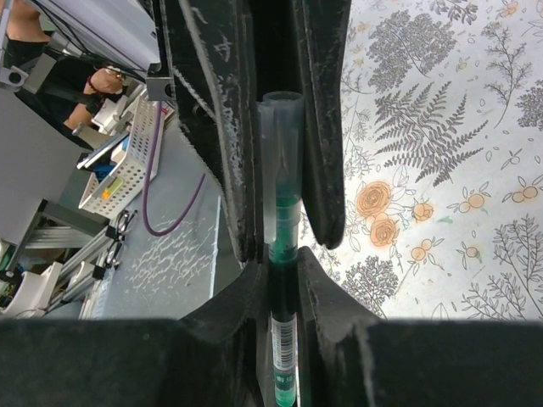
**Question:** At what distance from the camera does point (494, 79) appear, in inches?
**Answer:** 12.7 in.

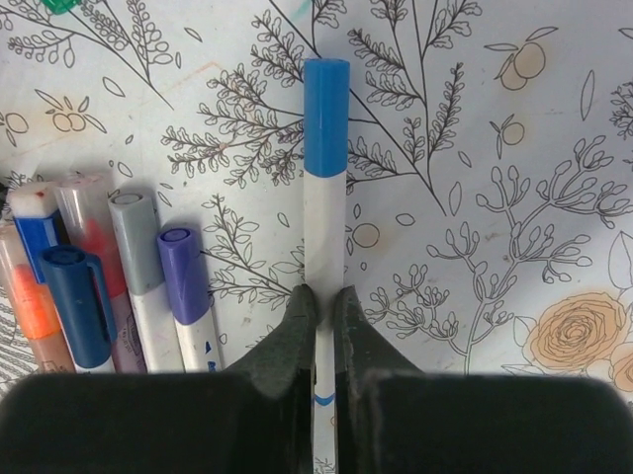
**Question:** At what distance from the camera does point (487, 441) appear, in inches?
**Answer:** 1.2 in.

